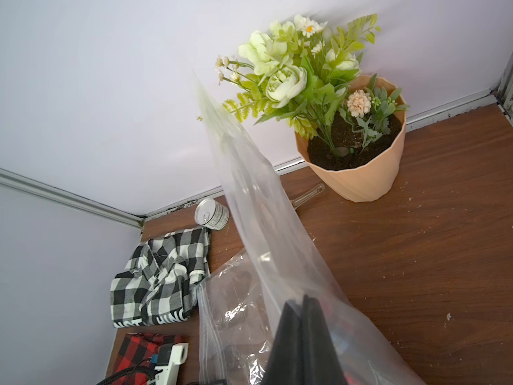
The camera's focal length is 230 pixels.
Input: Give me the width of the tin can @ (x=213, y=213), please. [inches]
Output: 3.9 inches
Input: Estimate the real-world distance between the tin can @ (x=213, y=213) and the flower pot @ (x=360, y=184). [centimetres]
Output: 42.1 centimetres
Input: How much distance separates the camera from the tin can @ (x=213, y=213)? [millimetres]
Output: 645 millimetres
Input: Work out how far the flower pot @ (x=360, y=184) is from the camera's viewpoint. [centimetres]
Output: 43.0 centimetres
